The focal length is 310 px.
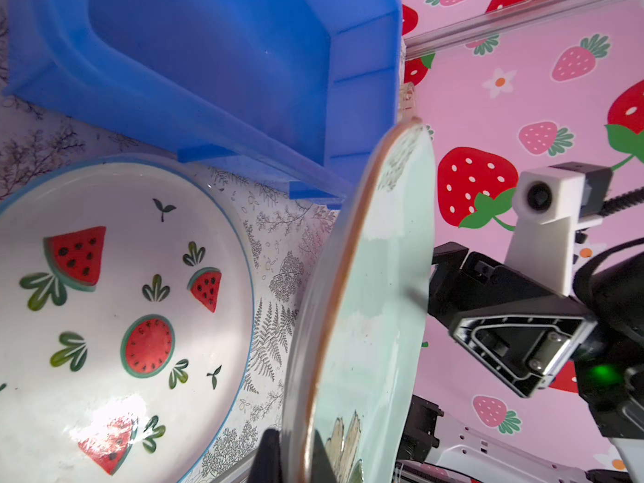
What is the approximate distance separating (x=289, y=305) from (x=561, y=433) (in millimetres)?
675

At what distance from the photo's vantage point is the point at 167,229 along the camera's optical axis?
0.697 feet

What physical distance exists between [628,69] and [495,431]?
737 mm

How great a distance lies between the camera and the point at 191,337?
0.754ft

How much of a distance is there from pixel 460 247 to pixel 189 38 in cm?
27.5

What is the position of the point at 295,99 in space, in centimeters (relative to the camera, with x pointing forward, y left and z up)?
(37.8, 3.4, 15.5)

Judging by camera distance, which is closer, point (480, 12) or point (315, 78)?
point (315, 78)

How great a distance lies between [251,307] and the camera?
0.925 feet

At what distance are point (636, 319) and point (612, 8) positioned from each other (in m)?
0.740

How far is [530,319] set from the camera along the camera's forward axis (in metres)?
0.205

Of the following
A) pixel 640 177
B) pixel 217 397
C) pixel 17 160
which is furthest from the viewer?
pixel 640 177

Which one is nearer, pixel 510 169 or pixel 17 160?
pixel 17 160

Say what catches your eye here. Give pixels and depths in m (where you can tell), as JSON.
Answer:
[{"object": "watermelon plate", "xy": [78, 335], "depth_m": 0.156}, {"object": "pale green plate", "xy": [370, 312]}]

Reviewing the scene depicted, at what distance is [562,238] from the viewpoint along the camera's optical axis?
0.234 m

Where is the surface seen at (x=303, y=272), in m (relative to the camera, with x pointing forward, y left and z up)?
(0.415, 0.028, -0.041)

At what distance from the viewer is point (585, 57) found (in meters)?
0.715

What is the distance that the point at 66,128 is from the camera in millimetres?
174

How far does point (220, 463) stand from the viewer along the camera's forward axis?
28.6 cm
